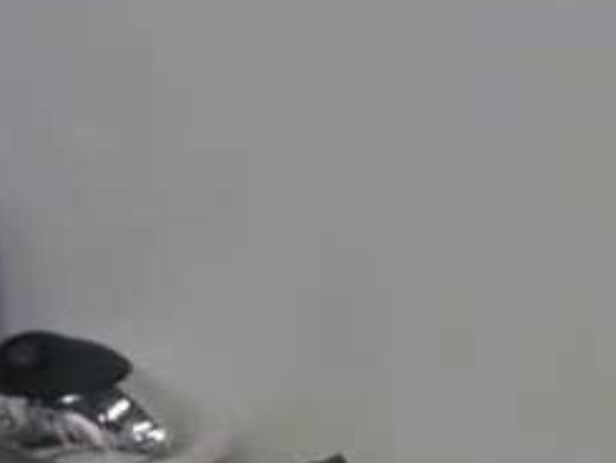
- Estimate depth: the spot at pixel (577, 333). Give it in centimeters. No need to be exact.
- 69 cm.
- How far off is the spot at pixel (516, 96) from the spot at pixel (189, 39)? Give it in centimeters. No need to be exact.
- 32 cm.
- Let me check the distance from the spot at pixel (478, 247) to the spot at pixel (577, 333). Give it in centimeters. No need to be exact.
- 11 cm.
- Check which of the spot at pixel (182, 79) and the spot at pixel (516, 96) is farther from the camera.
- The spot at pixel (182, 79).
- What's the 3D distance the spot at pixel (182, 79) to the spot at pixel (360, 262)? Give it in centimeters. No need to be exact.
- 25 cm.
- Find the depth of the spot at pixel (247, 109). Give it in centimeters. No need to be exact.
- 80 cm.
